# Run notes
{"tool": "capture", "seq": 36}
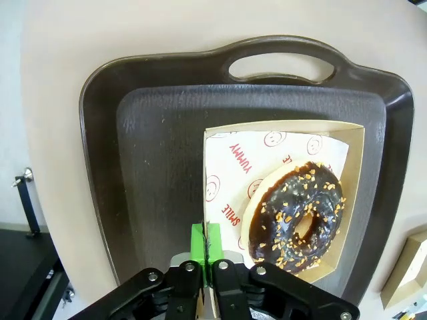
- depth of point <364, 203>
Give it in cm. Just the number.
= 22.4
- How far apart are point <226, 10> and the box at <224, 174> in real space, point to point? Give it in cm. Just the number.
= 12.3
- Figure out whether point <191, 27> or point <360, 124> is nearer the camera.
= point <191, 27>
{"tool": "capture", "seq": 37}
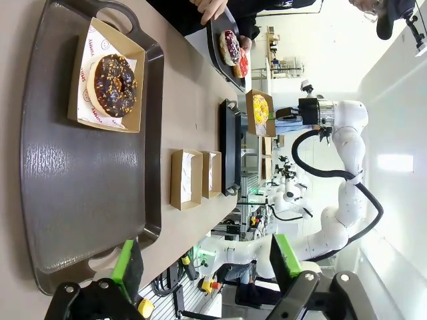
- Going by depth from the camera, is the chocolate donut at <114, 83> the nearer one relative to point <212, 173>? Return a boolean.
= true
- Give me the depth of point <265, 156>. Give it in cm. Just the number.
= 252.9
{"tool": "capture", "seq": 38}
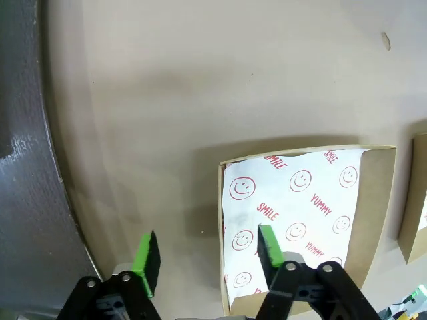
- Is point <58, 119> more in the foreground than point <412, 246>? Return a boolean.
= true
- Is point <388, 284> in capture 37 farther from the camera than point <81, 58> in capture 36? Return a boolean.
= true
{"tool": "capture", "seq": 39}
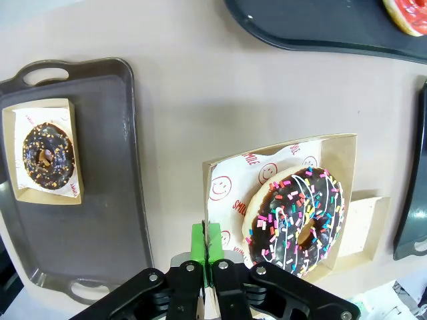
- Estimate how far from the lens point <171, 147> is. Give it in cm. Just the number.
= 32.4
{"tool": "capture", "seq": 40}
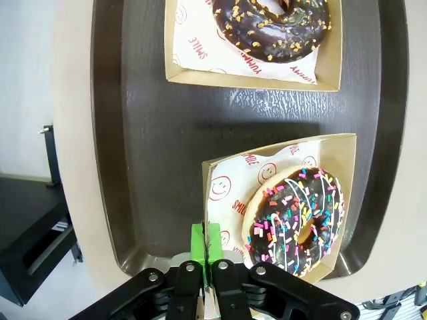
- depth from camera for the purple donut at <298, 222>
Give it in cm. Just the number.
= 16.0
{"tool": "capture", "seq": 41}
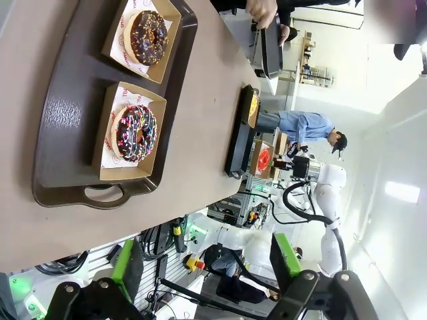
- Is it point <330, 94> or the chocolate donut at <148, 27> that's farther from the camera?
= point <330, 94>
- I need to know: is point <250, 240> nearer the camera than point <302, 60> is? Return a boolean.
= true
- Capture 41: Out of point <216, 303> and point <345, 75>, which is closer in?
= point <216, 303>
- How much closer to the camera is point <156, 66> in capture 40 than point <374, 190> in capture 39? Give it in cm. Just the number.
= 16.8
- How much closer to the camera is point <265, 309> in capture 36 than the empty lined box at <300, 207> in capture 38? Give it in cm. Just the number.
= 8.7
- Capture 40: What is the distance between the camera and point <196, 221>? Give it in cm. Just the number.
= 24.3
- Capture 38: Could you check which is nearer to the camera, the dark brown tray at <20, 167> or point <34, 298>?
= dark brown tray at <20, 167>
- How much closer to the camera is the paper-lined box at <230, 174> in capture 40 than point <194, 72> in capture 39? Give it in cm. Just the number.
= 14.3
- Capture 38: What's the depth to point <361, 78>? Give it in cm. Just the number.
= 15.4
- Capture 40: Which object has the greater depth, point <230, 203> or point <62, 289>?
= point <62, 289>
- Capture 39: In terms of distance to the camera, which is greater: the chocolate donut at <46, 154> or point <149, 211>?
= point <149, 211>
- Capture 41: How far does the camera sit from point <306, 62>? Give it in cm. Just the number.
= 413.6
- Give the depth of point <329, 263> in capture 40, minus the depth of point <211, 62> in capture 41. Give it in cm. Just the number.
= -43.2
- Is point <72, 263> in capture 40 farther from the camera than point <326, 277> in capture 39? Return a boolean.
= true
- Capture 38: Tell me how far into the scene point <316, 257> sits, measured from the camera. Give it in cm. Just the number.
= 19.3
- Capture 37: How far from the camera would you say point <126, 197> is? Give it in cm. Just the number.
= 39.2
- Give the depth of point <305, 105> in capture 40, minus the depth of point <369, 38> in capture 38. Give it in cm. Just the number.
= 5.6
